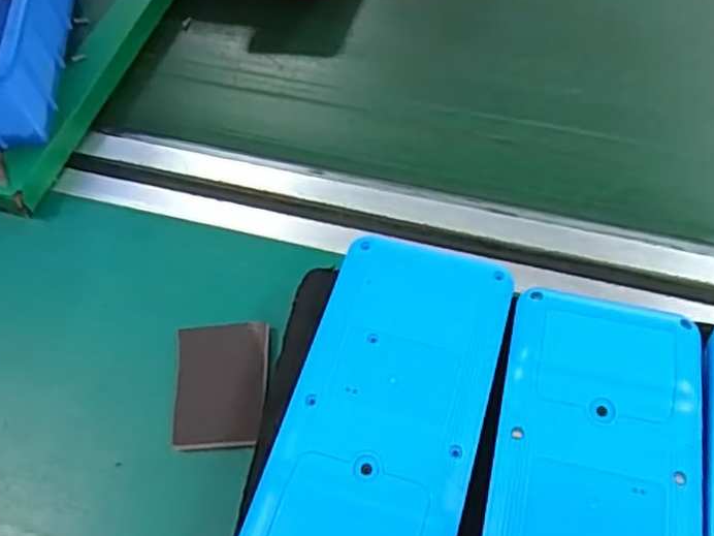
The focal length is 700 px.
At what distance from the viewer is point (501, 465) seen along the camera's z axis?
0.221 m

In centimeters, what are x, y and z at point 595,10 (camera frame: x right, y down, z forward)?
(14.1, -15.2, 39.9)

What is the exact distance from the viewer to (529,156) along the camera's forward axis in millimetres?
350

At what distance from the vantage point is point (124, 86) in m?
0.397

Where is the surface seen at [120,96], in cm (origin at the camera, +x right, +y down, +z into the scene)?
(-13.1, -9.6, 39.3)

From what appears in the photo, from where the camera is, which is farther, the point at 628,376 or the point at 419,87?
the point at 419,87

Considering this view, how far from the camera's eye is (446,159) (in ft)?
1.157

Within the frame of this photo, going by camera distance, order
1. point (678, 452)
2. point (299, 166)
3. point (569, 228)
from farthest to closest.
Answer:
point (299, 166) → point (569, 228) → point (678, 452)

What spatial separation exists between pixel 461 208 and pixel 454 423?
13.3 cm

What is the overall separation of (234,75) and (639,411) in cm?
28.0

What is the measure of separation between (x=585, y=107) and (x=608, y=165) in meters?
0.042

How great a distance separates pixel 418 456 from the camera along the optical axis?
22.4cm

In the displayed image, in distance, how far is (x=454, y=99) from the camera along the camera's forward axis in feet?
1.231

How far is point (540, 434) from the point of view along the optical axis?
0.222 m

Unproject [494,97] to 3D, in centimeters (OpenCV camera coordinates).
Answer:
(7.5, -9.3, 37.5)

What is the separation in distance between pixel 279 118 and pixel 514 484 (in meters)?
0.235

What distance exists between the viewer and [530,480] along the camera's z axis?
216 millimetres

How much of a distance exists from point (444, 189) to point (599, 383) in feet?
0.469

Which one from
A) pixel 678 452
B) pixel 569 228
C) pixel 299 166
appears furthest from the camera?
pixel 299 166

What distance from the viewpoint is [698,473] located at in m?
0.213

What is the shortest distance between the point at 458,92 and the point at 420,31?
53 mm

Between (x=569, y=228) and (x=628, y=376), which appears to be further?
(x=569, y=228)
